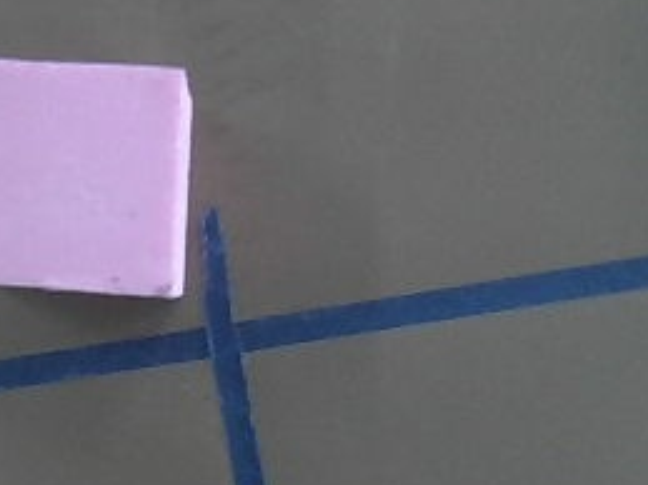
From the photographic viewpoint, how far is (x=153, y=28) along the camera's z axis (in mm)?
360

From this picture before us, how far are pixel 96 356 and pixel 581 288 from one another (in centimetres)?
14.9

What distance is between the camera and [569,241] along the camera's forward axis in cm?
36.8

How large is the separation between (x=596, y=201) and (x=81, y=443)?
0.569 feet

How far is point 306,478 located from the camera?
358 mm

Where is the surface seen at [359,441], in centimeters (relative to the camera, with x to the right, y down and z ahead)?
(1.1, 6.1, 36.0)

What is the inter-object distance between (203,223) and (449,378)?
8.9 cm

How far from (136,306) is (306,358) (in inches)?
2.16

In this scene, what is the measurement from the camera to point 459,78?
0.367m

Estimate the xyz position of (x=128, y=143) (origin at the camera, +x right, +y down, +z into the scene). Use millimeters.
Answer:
(-50, -26, 299)

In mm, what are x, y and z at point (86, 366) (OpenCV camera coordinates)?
(-73, 38, 353)

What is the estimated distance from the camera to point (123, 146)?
0.979 feet

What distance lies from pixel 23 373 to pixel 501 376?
5.78 inches

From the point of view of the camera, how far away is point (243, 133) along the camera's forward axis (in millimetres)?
361

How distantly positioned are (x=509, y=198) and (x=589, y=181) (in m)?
0.024

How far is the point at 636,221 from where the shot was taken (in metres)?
0.370

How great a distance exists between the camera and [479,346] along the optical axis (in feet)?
1.195

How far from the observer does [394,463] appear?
36.0 centimetres
